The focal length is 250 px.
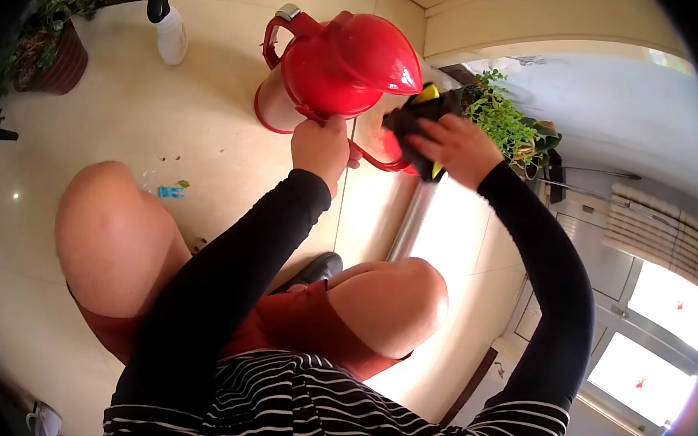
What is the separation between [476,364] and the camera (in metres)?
1.49

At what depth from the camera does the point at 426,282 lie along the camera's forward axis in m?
0.34

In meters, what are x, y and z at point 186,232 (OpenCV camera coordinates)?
(-0.395, 0.033, 0.524)

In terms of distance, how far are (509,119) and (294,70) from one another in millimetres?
583

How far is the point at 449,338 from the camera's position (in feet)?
3.81

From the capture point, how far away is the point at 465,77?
0.74m

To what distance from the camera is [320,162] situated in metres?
0.28

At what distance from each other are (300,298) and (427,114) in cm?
36.8

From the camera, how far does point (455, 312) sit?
43.82 inches

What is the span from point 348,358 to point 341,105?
36.6cm

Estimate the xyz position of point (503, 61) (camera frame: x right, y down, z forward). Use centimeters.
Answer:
(46.1, -46.4, 53.6)

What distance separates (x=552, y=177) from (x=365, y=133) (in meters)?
1.36

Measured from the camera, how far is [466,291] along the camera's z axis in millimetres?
1079

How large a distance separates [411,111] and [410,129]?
33 millimetres

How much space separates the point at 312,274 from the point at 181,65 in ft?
2.10

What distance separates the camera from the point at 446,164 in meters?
0.34

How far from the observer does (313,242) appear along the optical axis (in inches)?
27.29

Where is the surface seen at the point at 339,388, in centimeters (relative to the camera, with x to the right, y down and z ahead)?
(-0.9, 18.6, 23.2)
